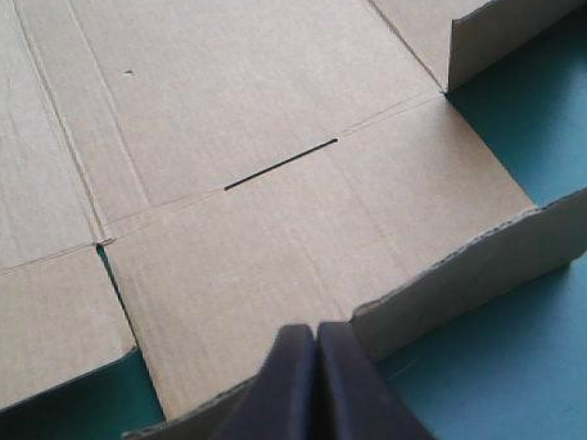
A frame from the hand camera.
3D dist pixel (x=134, y=164) to pixel (x=258, y=180) ... 2.4 inches.
3D dist pixel (x=528, y=293) to pixel (x=579, y=53) ... 5.4 inches.
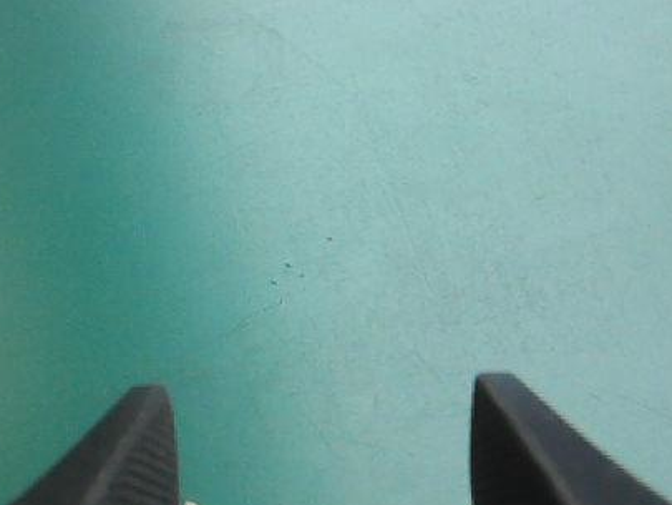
3D dist pixel (x=647, y=188) to pixel (x=568, y=258) ... 2.7 inches.
3D dist pixel (x=53, y=494) to pixel (x=118, y=452) ... 0.4 inches.
